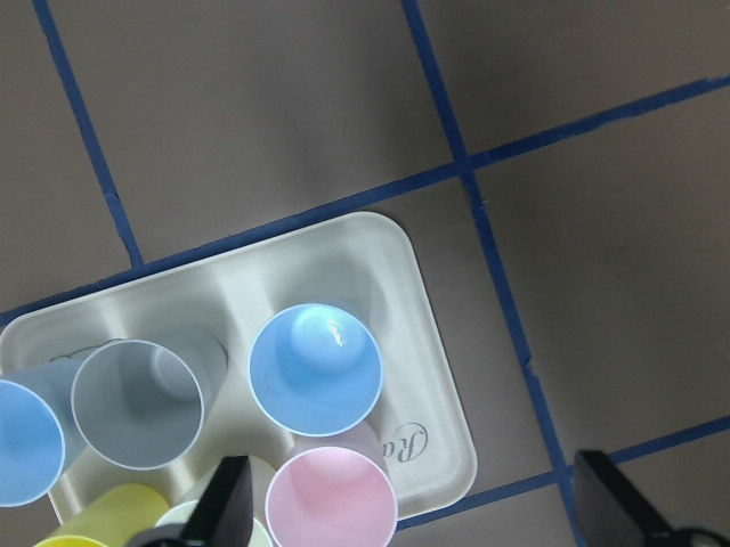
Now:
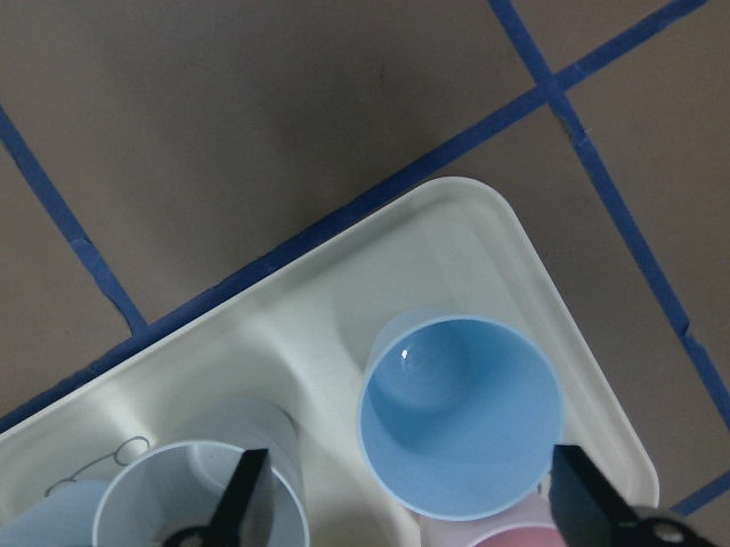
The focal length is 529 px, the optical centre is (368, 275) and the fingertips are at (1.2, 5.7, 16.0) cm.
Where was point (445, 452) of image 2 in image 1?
[314, 397]
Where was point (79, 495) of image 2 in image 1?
[69, 366]
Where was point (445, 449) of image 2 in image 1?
[315, 395]
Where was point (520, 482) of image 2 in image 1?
[348, 422]
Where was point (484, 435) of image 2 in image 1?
[344, 393]
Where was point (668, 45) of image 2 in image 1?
[559, 153]
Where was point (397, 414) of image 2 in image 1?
[297, 366]
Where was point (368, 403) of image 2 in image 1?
[271, 350]
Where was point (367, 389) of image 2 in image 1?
[264, 338]
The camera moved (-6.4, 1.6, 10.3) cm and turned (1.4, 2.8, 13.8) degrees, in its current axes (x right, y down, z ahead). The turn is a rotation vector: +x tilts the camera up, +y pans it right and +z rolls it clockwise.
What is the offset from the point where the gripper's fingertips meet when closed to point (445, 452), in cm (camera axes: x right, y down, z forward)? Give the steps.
Match in image 1: (314, 397)
Lens distortion: small
With the camera's turn undone = (314, 397) rotated by (-1.4, -2.8, -13.8) degrees = (320, 424)
Parallax in x = 320 - 445 = -125 px
Pixels from centre = 320 - 368 = -48 px
Depth = (focal length · move right - pixels from centre · move ahead) / parallax = (529 · (-6.4) - (-48) · 10.3) / (-125) = (-3385.6 - (-494.4)) / (-125) = -2891.2 / (-125) = 23.1 cm
Right of the camera = (x - centre x) · depth / focal length = (445 - 368) · 23.1 / 529 = 3.4 cm
Down from the camera = (y - centre y) · depth / focal length = (452 - 275) · 23.1 / 529 = 7.7 cm
Offset = (right, down, depth) - fingertips = (3.4, 7.7, 23.1) - (1.2, 5.7, 16.0) = (2.2, 2.0, 7.1) cm
Between the fingers? no
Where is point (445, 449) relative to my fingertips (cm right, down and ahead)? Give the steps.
Match in image 1: (315, 395)
Lens distortion: small
With the camera's turn undone = (315, 395) rotated by (-1.4, -2.8, -13.8) degrees = (321, 422)
Parallax in x = 321 - 445 = -124 px
Pixels from centre = 321 - 368 = -47 px
Depth = (focal length · move right - pixels from centre · move ahead) / parallax = (529 · (-6.4) - (-47) · 10.3) / (-124) = (-3385.6 - (-484.1)) / (-124) = -2901.5 / (-124) = 23.4 cm
Right of the camera = (x - centre x) · depth / focal length = (445 - 368) · 23.4 / 529 = 3.4 cm
Down from the camera = (y - centre y) · depth / focal length = (449 - 275) · 23.4 / 529 = 7.7 cm
Offset = (right, down, depth) - fingertips = (3.4, 7.7, 23.4) - (1.2, 5.7, 16.0) = (2.2, 2.0, 7.4) cm
Between the fingers? no
